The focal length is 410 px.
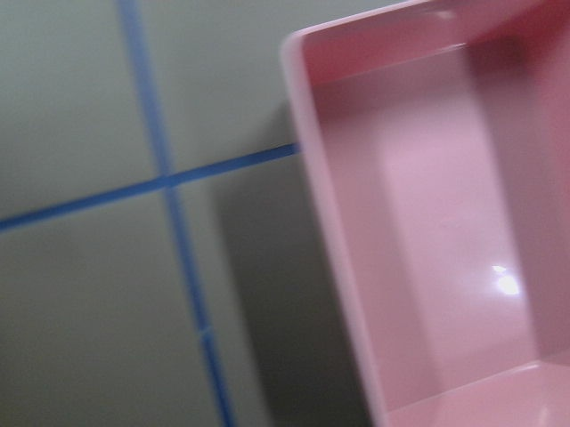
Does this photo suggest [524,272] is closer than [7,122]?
No

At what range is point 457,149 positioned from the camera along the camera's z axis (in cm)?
37.1

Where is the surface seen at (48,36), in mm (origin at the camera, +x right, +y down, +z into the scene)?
(-202, -153, 352)

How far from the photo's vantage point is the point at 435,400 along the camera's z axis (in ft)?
1.211

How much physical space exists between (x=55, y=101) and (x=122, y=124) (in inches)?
2.32

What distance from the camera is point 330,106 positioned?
365 millimetres

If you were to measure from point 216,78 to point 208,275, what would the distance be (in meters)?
0.172

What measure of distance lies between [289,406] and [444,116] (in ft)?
0.963

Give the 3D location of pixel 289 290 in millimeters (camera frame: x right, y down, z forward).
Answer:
(4, 66, 367)

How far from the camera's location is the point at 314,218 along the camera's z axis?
368 millimetres

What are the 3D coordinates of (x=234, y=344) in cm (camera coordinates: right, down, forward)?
(-4.5, 11.3, 36.4)

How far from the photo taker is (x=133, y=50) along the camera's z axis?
1.170 feet

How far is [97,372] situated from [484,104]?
41.6 cm

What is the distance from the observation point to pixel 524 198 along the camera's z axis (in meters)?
0.376

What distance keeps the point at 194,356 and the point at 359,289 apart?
0.156 meters

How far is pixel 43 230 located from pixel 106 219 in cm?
5.4

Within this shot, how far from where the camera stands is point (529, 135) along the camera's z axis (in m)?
0.376

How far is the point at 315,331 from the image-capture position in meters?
0.369

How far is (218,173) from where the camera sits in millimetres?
363
